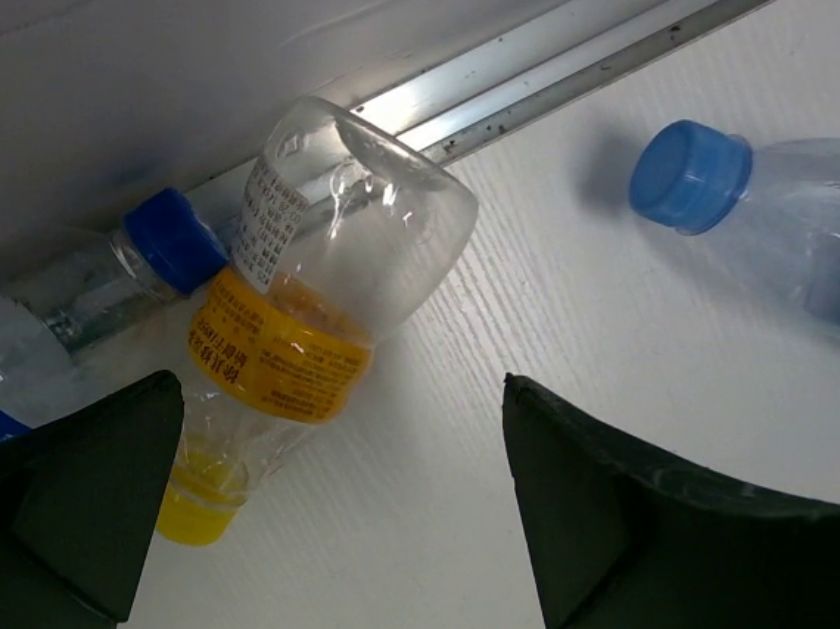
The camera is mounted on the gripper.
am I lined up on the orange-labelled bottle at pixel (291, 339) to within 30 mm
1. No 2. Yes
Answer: 2
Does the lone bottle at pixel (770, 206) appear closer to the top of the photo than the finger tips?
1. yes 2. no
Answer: 1
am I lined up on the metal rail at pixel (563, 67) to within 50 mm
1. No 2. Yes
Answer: 1
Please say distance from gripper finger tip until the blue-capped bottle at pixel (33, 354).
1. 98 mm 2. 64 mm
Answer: 1
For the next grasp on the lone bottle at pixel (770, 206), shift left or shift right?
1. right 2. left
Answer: 1
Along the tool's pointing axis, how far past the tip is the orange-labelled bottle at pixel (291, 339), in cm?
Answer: 1.6 cm
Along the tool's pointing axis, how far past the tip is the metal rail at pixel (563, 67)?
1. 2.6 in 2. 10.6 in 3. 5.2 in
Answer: 3
